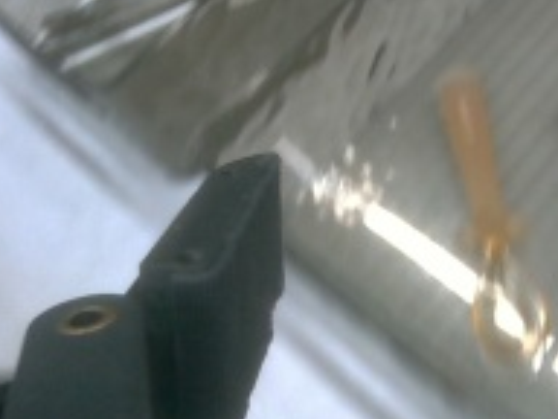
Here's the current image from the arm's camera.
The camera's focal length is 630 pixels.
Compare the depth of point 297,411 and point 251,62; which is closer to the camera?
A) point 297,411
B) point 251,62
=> A
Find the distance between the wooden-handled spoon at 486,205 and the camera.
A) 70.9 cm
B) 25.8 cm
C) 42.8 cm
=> B
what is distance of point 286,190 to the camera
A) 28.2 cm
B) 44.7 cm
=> A
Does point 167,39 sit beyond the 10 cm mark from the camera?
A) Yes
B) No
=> A
